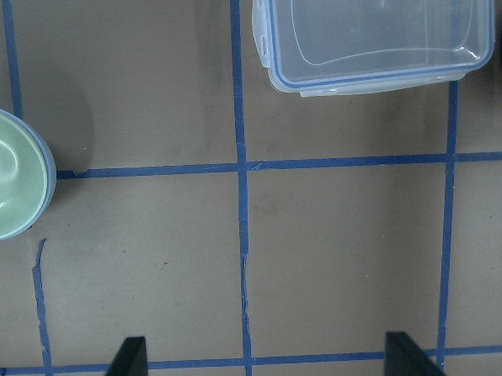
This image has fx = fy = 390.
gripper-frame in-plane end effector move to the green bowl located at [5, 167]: left: 26.5 cm, up: 6.5 cm
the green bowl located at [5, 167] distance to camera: 43.1 cm
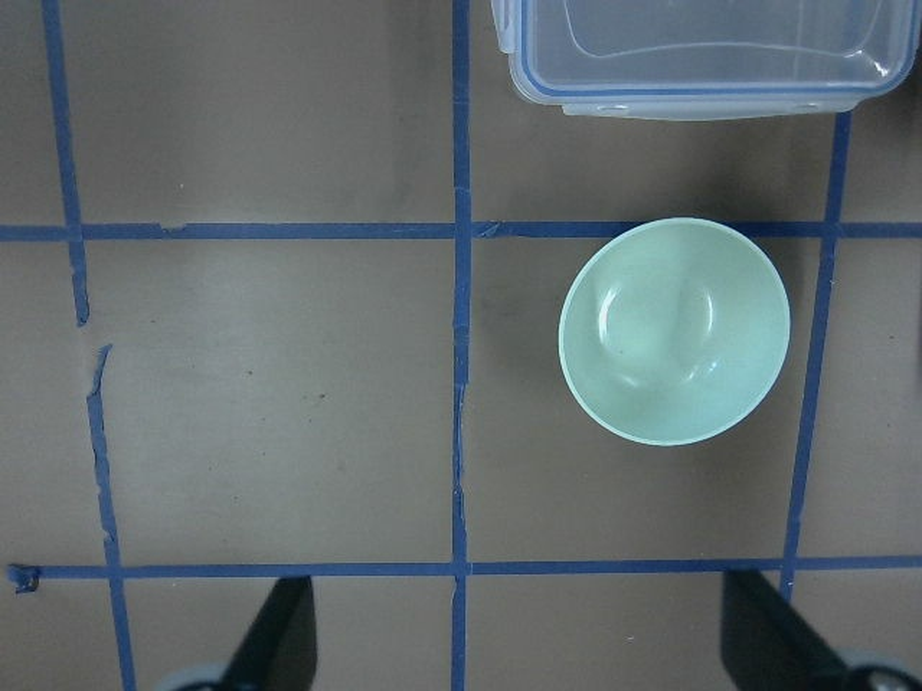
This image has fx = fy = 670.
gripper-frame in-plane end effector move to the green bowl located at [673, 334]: right: 12.5 cm, up: 3.3 cm
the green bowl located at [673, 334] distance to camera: 44.3 cm
